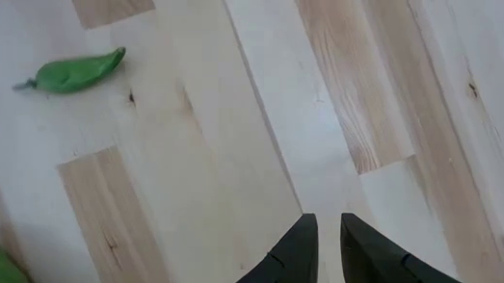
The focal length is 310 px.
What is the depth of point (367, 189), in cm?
21.1
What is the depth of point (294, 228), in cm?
9.0
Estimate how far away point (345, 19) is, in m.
0.21
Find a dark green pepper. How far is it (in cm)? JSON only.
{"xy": [65, 76], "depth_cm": 18.3}
